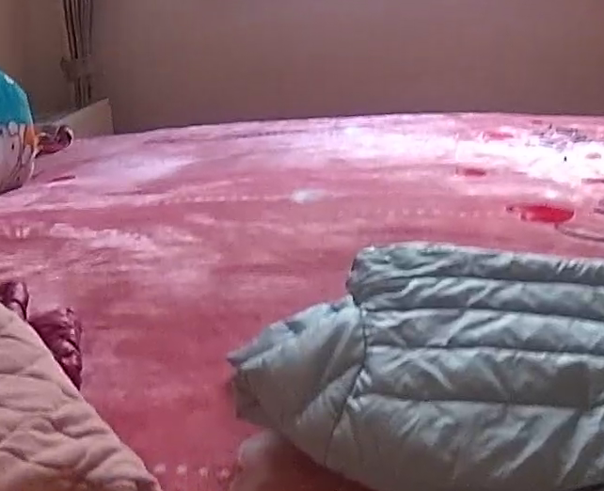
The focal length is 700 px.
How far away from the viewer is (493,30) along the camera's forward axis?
2.660m

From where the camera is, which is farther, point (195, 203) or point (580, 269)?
point (195, 203)

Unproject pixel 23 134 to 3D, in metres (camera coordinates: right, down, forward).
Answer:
(-0.528, -0.220, 1.254)

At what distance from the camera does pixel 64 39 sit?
2705mm

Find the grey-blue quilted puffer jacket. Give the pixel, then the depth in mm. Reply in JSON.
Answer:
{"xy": [581, 383], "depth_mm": 395}

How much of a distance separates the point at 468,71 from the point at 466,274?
2369 mm

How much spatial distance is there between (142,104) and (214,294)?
7.656ft

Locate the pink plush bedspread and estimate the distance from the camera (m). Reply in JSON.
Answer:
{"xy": [290, 223], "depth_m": 0.880}

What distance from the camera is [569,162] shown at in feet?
3.781

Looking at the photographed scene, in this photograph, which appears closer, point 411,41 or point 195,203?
point 195,203

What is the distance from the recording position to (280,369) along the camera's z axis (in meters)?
0.446

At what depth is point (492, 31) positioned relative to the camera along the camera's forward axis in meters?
2.661

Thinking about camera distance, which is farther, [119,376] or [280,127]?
[280,127]

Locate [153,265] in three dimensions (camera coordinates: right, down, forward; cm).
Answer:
(-16.6, 1.9, 78.2)

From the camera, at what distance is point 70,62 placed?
8.905 feet

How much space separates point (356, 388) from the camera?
43.0 cm

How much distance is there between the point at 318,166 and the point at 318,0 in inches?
68.51

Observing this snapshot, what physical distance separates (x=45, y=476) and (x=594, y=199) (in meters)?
0.788

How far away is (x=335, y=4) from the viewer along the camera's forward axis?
106.03 inches
